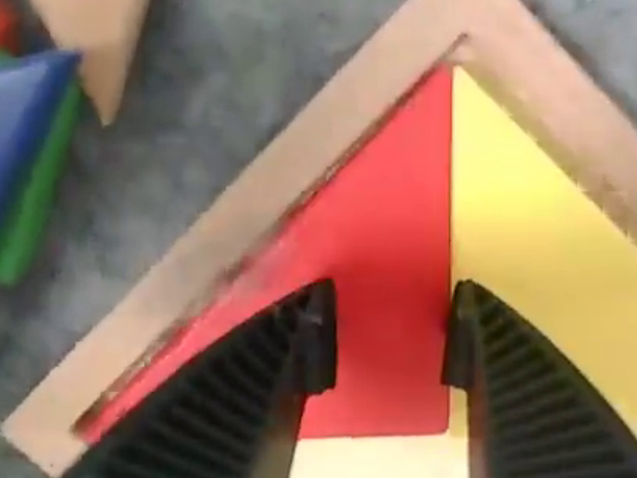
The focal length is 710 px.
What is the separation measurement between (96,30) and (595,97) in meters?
0.082

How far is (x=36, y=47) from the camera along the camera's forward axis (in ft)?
0.421

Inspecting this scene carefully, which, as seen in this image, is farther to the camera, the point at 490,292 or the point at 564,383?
the point at 490,292

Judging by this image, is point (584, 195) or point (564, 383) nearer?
point (564, 383)

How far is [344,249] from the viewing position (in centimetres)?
12.7

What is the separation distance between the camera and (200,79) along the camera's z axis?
0.128 m

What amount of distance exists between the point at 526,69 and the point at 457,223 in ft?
0.096

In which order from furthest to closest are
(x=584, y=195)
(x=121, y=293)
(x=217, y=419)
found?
(x=121, y=293)
(x=584, y=195)
(x=217, y=419)

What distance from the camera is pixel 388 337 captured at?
132mm

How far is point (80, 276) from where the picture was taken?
142 millimetres

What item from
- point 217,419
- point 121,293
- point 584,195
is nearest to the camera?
point 217,419

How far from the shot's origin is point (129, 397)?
0.460 feet

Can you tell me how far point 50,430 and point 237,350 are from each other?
5.4 centimetres

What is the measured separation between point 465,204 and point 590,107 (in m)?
0.027

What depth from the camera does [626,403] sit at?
0.428 feet

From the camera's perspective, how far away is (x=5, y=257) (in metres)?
0.123

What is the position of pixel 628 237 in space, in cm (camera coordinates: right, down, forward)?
(5.5, 0.0, 12.1)

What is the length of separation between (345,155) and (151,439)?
0.188 feet

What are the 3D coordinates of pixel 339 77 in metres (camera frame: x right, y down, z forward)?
(0.003, -0.027, 0.116)

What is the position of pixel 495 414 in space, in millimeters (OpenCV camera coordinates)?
(23, 23, 93)

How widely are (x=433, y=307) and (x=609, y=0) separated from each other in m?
0.063

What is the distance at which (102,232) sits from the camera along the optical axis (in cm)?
13.9

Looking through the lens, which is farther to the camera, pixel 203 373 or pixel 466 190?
pixel 466 190
